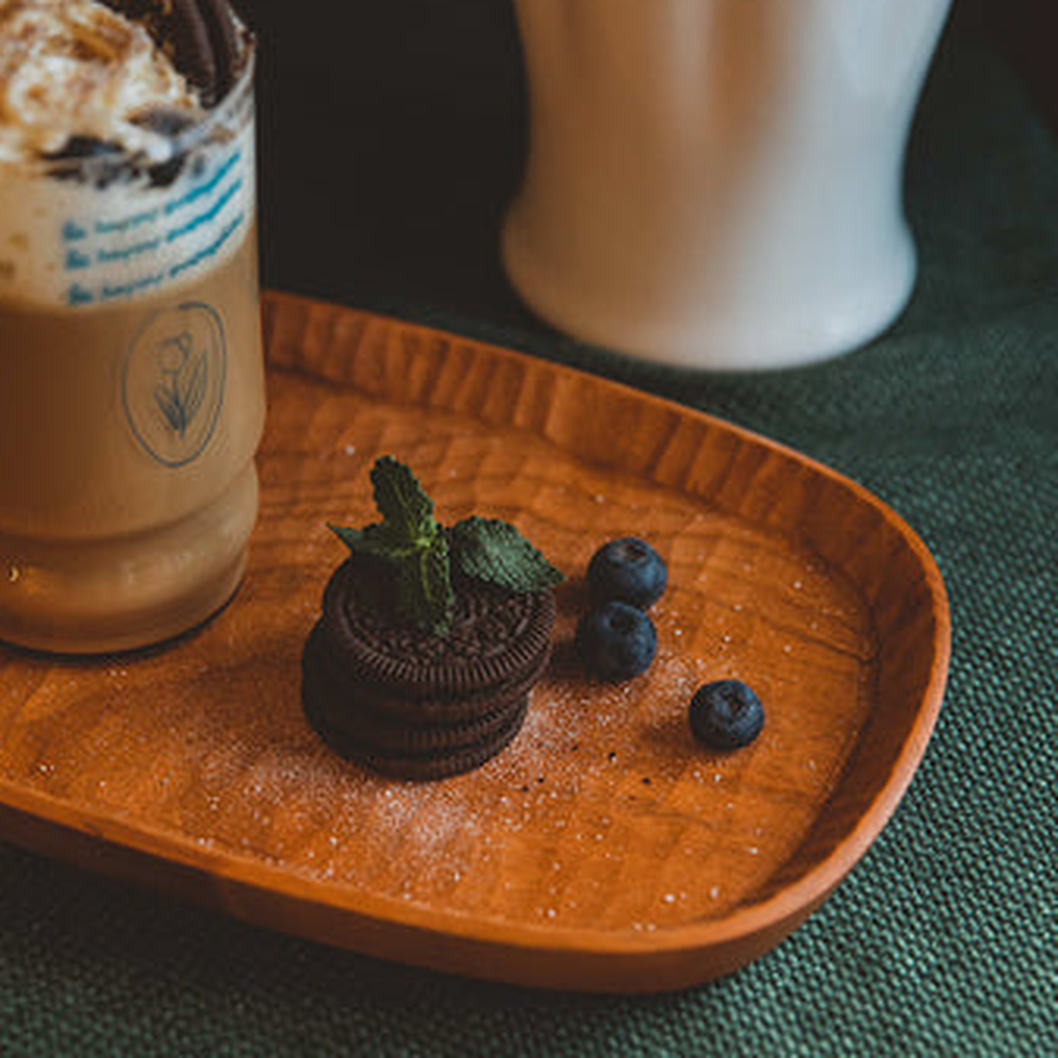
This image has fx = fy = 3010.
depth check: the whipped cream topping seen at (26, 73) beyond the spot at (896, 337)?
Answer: No.
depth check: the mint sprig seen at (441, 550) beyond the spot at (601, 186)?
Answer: No.
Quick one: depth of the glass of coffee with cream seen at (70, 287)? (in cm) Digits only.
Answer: 55.8
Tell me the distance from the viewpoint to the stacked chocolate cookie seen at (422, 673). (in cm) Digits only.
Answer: 57.1
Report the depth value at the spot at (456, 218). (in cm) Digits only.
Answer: 77.7
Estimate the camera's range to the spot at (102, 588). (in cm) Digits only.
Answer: 60.2
